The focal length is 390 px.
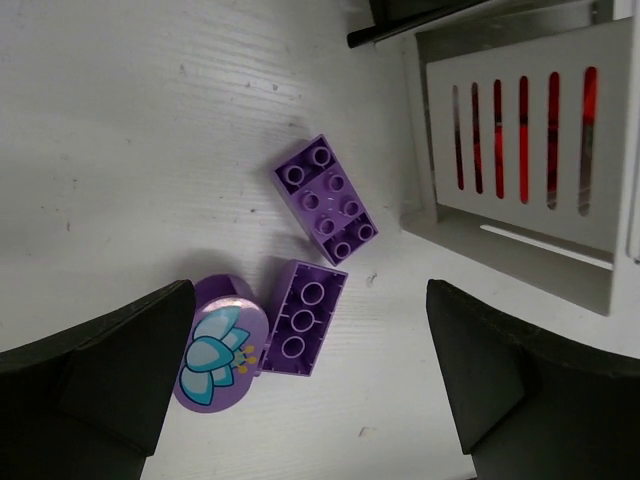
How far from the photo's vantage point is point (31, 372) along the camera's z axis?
6.9 cm

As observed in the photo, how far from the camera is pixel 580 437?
0.06 m

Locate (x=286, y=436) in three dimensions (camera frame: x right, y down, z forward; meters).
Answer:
(-0.024, 0.125, 0.255)

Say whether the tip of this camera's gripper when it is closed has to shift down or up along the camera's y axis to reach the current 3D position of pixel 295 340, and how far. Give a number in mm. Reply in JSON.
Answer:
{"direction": "down", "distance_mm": 37}

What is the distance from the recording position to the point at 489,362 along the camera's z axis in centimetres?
9.4

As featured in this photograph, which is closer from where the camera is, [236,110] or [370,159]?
[236,110]

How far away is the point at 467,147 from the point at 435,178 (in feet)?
0.15

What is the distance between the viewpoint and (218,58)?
0.18m

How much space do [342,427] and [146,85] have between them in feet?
0.79

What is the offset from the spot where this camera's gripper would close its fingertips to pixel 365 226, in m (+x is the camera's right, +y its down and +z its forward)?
(0.029, -0.027, 0.062)

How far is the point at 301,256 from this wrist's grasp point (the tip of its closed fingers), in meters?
0.08

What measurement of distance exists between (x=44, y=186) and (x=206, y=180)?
0.07 metres

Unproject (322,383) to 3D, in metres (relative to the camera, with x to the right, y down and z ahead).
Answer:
(0.000, 0.090, 0.254)

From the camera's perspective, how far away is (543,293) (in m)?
0.31

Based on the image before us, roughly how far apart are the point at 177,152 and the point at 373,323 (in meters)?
0.16

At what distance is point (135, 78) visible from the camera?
0.560 feet

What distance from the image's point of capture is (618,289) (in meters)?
0.13

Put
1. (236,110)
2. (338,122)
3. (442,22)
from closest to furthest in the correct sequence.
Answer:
(442,22)
(236,110)
(338,122)

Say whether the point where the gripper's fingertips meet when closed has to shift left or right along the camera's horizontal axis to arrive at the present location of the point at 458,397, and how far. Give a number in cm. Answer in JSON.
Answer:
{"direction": "right", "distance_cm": 4.6}

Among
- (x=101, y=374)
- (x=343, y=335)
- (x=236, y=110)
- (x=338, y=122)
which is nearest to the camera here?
(x=101, y=374)

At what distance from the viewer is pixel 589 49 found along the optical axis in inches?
4.72

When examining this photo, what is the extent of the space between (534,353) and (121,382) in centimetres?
9.7

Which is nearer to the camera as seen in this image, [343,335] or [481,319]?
[481,319]

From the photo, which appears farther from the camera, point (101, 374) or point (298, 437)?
point (298, 437)

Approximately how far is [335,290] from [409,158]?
91mm

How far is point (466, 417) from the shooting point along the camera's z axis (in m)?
0.11

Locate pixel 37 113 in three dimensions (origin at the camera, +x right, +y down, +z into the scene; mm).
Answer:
(-119, -55, 161)
